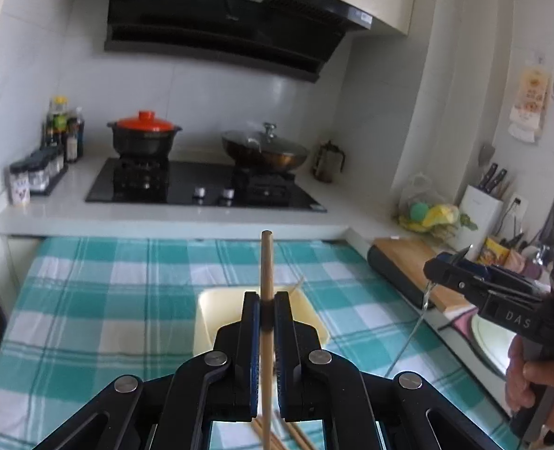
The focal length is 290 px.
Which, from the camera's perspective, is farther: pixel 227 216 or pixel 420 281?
pixel 227 216

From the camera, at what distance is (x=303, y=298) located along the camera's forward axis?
42.9 cm

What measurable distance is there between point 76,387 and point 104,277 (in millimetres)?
266

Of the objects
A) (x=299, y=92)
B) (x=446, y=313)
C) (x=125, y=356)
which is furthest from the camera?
(x=299, y=92)

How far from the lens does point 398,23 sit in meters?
0.838

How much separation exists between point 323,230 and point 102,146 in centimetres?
93.0

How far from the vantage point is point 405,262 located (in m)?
0.717

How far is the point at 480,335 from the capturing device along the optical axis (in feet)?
1.597

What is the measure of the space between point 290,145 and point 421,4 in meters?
0.805

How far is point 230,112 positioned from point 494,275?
3.808 ft

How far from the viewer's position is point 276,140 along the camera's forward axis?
38.95 inches

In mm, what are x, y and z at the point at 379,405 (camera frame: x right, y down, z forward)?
(27, 47, 62)

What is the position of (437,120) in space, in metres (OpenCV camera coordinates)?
(0.641, -0.410, 0.972)

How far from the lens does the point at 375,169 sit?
1.102 m

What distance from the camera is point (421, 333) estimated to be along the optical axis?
58.6cm

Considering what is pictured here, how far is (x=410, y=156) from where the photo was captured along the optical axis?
3.271 ft

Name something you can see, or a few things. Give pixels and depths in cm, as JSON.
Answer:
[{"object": "single wooden chopstick", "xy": [267, 265], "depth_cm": 13.6}, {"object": "checked teal-and-white cloth", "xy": [101, 287], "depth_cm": 49.0}]

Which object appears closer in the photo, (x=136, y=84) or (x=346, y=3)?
(x=346, y=3)
